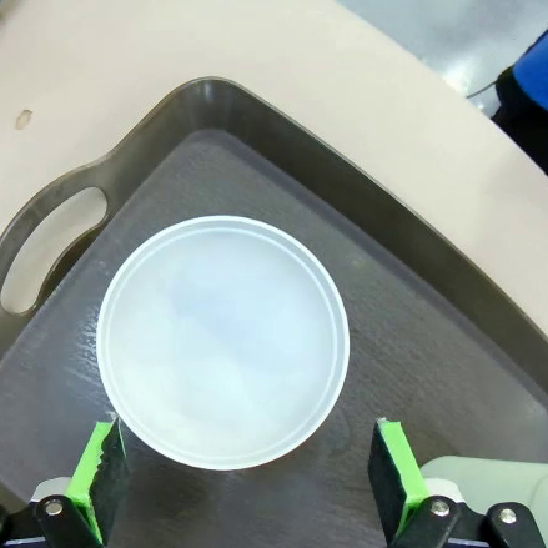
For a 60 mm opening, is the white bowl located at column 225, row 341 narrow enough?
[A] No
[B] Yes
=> A
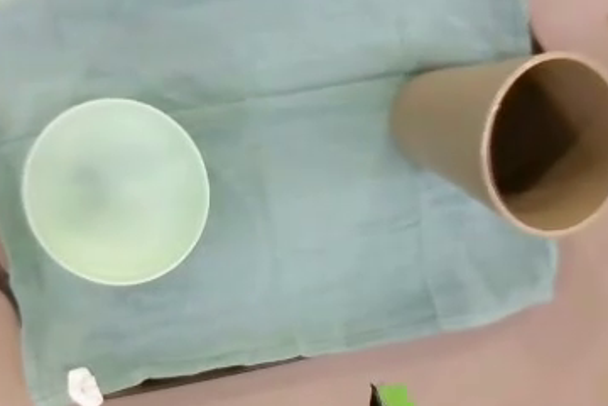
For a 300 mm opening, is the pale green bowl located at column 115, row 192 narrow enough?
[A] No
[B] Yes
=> B
